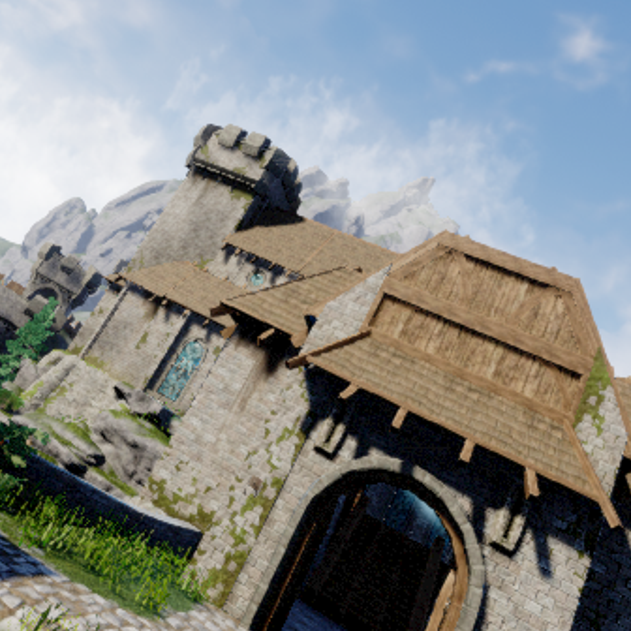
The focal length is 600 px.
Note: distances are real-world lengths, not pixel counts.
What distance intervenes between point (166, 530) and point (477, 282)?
343 inches

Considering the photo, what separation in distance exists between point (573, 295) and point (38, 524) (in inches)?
436

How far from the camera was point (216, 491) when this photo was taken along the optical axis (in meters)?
15.6

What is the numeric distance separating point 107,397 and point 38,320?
74.5 ft

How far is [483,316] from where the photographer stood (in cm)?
1334

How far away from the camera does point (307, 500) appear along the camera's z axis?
40.0 ft

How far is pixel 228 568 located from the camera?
12115mm

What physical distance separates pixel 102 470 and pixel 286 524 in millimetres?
10496

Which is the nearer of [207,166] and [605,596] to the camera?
[605,596]

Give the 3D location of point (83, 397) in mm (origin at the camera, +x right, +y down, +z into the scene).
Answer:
(-13740, 4677, 35244)

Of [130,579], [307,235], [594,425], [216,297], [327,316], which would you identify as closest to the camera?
[130,579]

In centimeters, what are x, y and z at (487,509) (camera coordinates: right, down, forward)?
(315, 354, 1210)

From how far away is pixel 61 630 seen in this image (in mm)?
6286

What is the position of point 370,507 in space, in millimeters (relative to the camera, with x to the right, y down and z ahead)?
(3276, 11758, 39874)

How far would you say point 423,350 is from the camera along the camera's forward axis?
13.2 metres

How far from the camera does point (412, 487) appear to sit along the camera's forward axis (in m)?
12.4

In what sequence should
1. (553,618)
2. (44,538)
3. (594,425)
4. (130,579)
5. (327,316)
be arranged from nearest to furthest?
(44,538), (130,579), (553,618), (594,425), (327,316)

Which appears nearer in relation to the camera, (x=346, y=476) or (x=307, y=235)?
(x=346, y=476)

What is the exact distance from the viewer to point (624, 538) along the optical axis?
1449 cm

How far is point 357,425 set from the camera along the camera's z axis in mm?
12850

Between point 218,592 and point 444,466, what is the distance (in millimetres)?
4916

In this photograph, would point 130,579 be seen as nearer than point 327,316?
Yes

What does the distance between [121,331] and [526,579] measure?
99.7 ft
